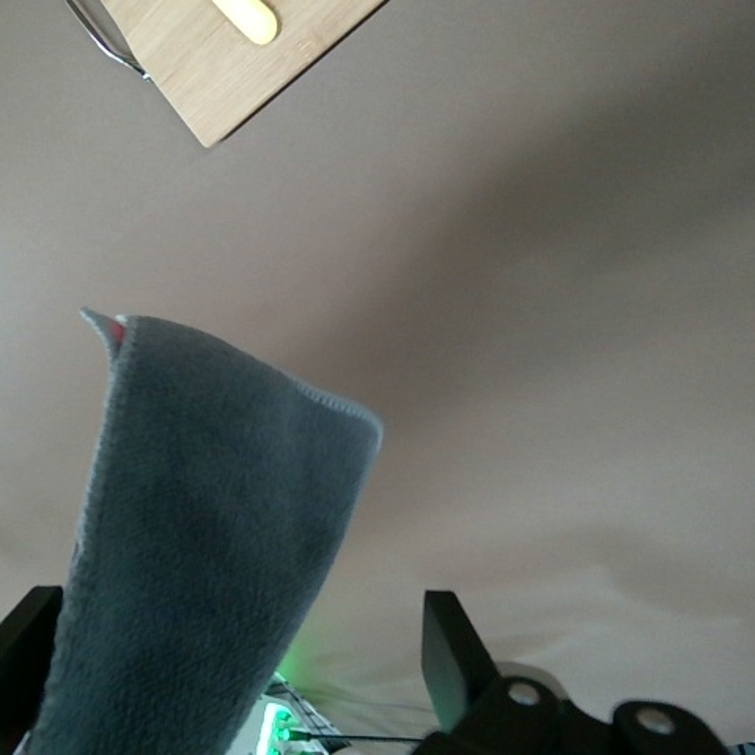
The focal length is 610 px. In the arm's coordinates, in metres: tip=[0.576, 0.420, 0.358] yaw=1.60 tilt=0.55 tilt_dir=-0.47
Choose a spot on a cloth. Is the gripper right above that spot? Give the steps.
Cloth: at (208, 537)
Where the gripper would land: (254, 590)
Gap right in the picture ≈ -0.015 m
Gap up in the picture ≈ 0.013 m
Picture right, in the arm's axes = (cos(yaw), sin(yaw)) = (cos(1.60), sin(1.60)) = (-0.029, 1.000)
Picture up, in the arm's axes = (-sin(yaw), cos(yaw)) = (-1.000, -0.029)
Move = gap right × picture right + gap up × picture up = -0.015 × (-0.029, 1.000) + 0.013 × (-1.000, -0.029) = (-0.013, -0.015) m
New position = tip + move = (0.576, 0.420) + (-0.013, -0.015) = (0.563, 0.405) m
Distance to move = √((-0.013)² + (-0.015)²) = 0.01985 m
Lined up (within 0.02 m)? 0.01985 < 0.02, so yes
